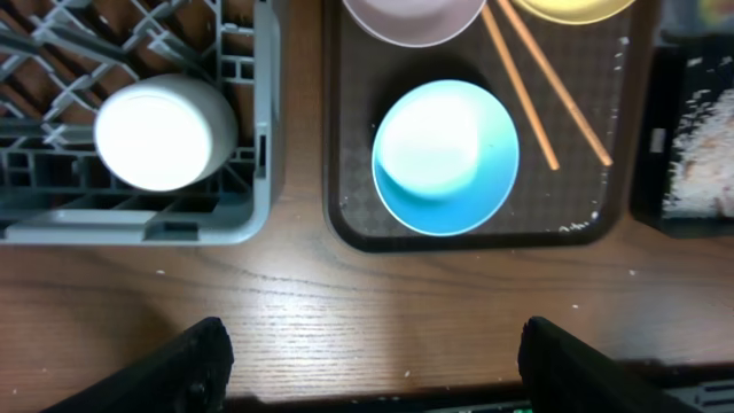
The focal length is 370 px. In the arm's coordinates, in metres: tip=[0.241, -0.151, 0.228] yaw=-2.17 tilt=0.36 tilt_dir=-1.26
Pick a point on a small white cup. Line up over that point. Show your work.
Small white cup: pixel (155, 132)
Spot straight below the gripper: (306, 199)
Error right in the picture ≈ -0.084 m
Error up in the picture ≈ 0.053 m
Picture right, in the arm's axes = (cos(yaw), sin(yaw)) = (cos(-2.17), sin(-2.17)) = (-0.564, -0.826)
Picture up, in the arm's axes = (-sin(yaw), cos(yaw)) = (0.826, -0.564)
Move = error right · picture right + error up · picture up = -0.084 · (-0.564, -0.826) + 0.053 · (0.826, -0.564) = (0.091, 0.039) m
New position = tip + move = (0.241, -0.151) + (0.091, 0.039) = (0.332, -0.112) m
Length of the move = √(0.091² + 0.039²) = 0.099 m
Lined up already (within 0.02 m)? 0.099 ≥ 0.02, so no
